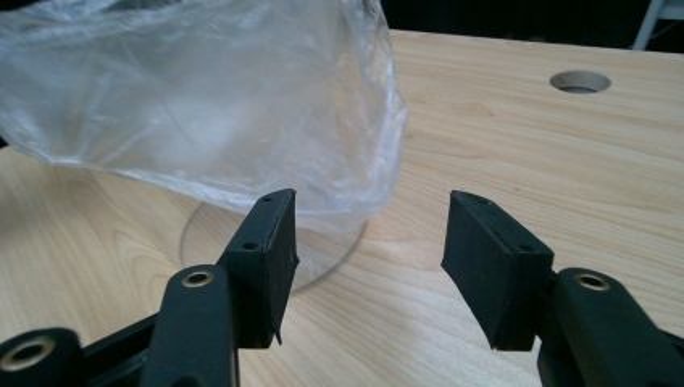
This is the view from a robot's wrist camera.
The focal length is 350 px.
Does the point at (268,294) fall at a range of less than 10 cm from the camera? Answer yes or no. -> yes
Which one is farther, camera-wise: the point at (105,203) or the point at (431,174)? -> the point at (105,203)
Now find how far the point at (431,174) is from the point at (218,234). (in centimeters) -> 17 cm
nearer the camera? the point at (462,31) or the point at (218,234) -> the point at (218,234)
